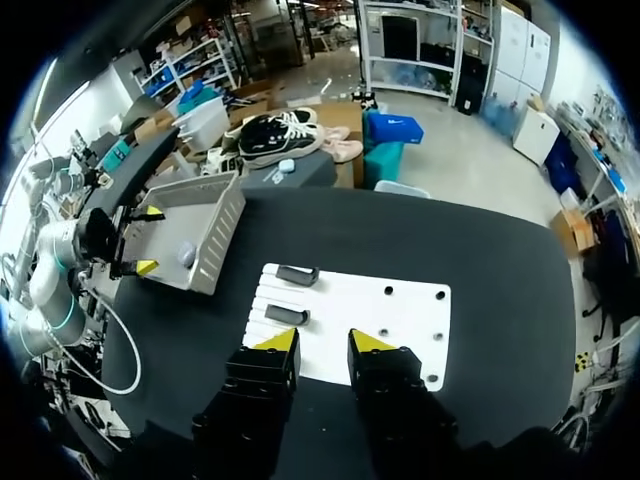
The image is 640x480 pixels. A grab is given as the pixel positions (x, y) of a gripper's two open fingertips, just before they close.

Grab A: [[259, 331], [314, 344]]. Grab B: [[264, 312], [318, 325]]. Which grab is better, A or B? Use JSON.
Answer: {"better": "B", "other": "misses"}

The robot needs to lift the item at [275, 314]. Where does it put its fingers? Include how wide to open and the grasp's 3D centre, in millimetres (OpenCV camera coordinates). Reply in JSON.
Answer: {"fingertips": [[287, 331], [293, 303]], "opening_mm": 43, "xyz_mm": [-48, 95, 288]}

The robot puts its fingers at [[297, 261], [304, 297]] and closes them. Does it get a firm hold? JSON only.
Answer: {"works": true}

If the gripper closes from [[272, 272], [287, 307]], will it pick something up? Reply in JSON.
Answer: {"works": false, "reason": "slips"}

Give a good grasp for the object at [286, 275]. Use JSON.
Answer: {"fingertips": [[297, 292], [303, 267]]}

